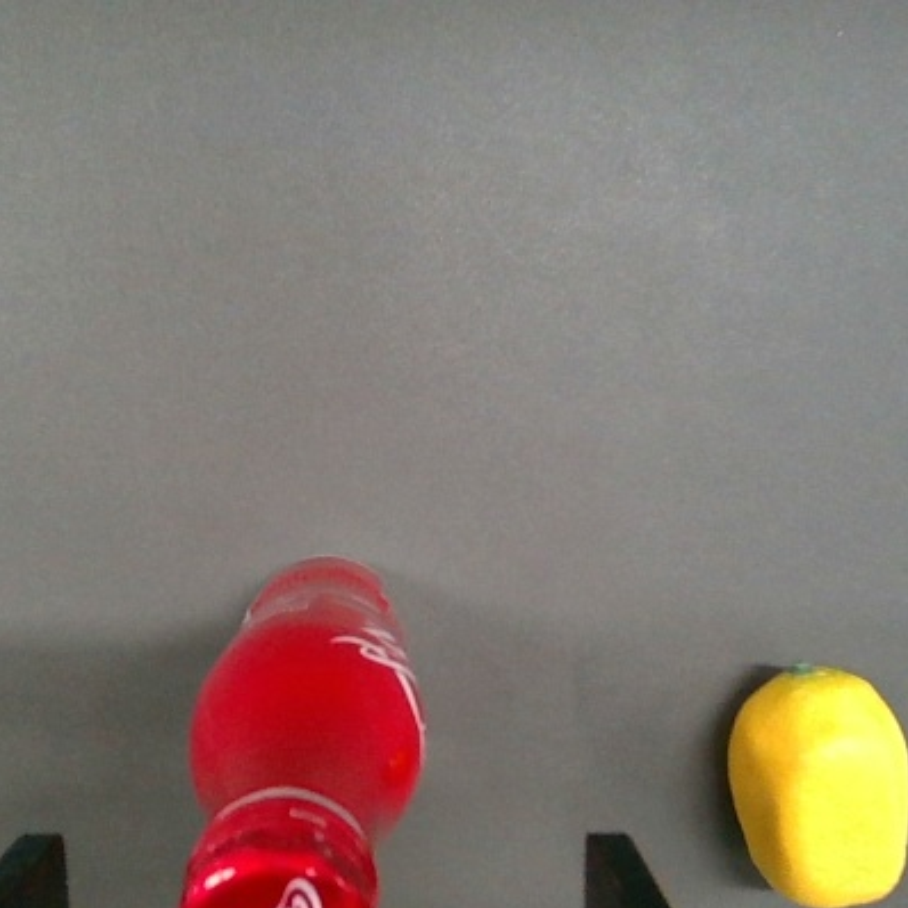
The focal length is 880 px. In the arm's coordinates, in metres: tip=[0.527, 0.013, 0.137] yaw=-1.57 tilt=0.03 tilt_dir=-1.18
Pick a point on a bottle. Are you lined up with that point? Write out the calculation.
Bottle: pixel (306, 747)
Where the gripper would land: (315, 850)
Error right in the picture ≈ -0.001 m
Error up in the picture ≈ 0.022 m
Picture right, in the arm's axes = (cos(yaw), sin(yaw)) = (cos(-1.57), sin(-1.57)) = (0.001, -1.000)
Picture up, in the arm's axes = (-sin(yaw), cos(yaw)) = (1.000, 0.001)
Move = error right × picture right + error up × picture up = -0.001 × (0.001, -1.000) + 0.022 × (1.000, 0.001) = (0.022, 0.001) m
New position = tip + move = (0.527, 0.013) + (0.022, 0.001) = (0.549, 0.014) m
Length of the move = √(0.022² + 0.001²) = 0.022 m
Lined up (within 0.02 m)? 0.022 ≥ 0.02, so no
